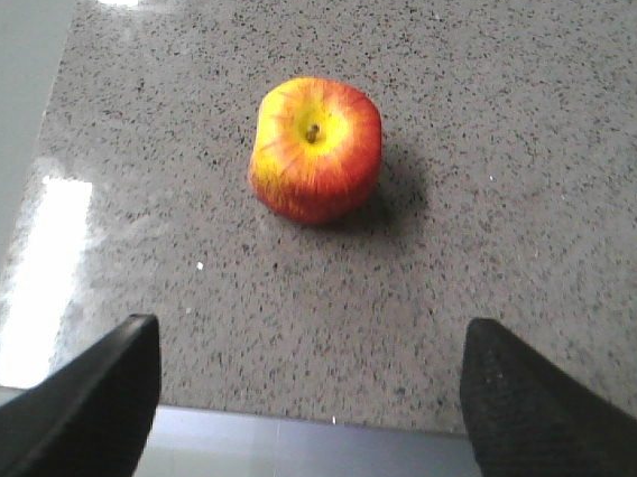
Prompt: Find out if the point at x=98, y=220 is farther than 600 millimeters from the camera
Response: No.

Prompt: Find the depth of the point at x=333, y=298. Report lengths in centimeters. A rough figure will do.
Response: Estimated at 30 centimeters.

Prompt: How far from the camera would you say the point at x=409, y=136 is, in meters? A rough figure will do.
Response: Roughly 0.33 meters from the viewpoint.

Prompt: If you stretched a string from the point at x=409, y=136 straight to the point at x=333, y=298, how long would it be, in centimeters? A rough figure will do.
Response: Estimated: 11 centimeters.

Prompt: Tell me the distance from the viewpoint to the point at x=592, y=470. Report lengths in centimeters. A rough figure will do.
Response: Somewhere near 7 centimeters.

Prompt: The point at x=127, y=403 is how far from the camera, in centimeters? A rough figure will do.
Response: It's roughly 10 centimeters from the lens.

